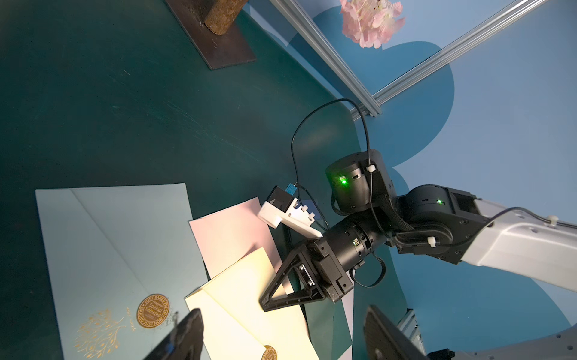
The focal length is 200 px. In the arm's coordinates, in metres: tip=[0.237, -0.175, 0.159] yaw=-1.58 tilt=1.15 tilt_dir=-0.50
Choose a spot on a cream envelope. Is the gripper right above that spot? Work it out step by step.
Cream envelope: at (235, 289)
Going straight down, the gripper lands at: (170, 308)
Error right in the image ≈ 0.068 m
Error up in the image ≈ 0.018 m
Image right, in the arm's axes = (cos(yaw), sin(yaw)) = (cos(-1.58), sin(-1.58)) = (-0.009, -1.000)
Image up, in the arm's axes = (-sin(yaw), cos(yaw)) = (1.000, -0.009)
Move = error right × image right + error up × image up = 0.068 × (-0.009, -1.000) + 0.018 × (1.000, -0.009) = (0.017, -0.068) m
Target = tip + move = (0.237, -0.175) + (0.017, -0.068) = (0.254, -0.243) m
Distance to move = √(0.017² + (-0.068)²) = 0.070 m
Lined up (within 0.02 m)? 0.070 ≥ 0.02, so no
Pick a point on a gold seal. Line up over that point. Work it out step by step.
Gold seal: at (153, 308)
Going straight down, the gripper lands at: (170, 308)
Error right in the image ≈ -0.014 m
Error up in the image ≈ 0.001 m
Image right, in the arm's axes = (cos(yaw), sin(yaw)) = (cos(-1.58), sin(-1.58)) = (-0.009, -1.000)
Image up, in the arm's axes = (-sin(yaw), cos(yaw)) = (1.000, -0.009)
Move = error right × image right + error up × image up = -0.014 × (-0.009, -1.000) + 0.001 × (1.000, -0.009) = (0.001, 0.014) m
Target = tip + move = (0.237, -0.175) + (0.001, 0.014) = (0.238, -0.161) m
Distance to move = √(0.001² + 0.014²) = 0.014 m
Already lined up (within 0.02 m)? 0.014 < 0.02, so yes
